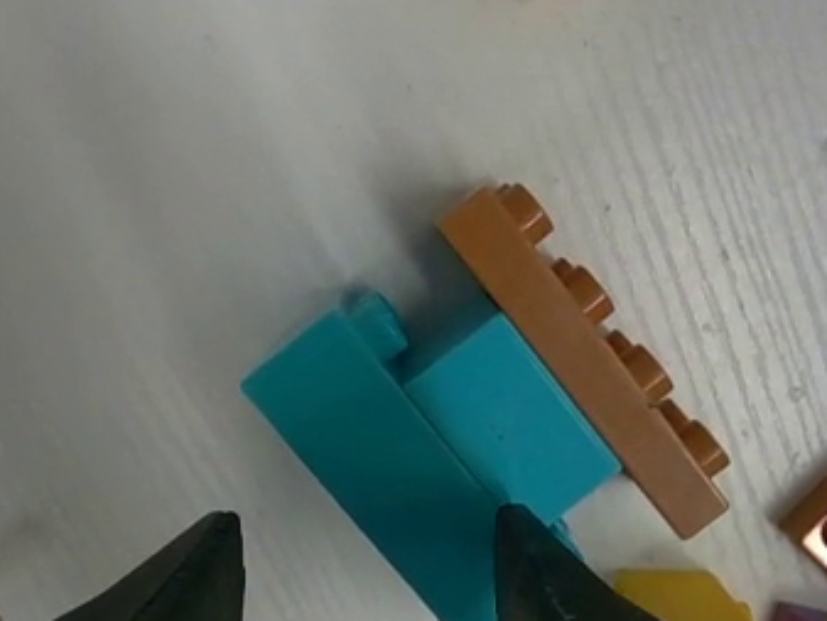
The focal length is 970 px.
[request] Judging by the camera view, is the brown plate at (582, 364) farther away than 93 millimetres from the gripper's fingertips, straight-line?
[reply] No.
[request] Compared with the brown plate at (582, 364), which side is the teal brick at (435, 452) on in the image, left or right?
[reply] left
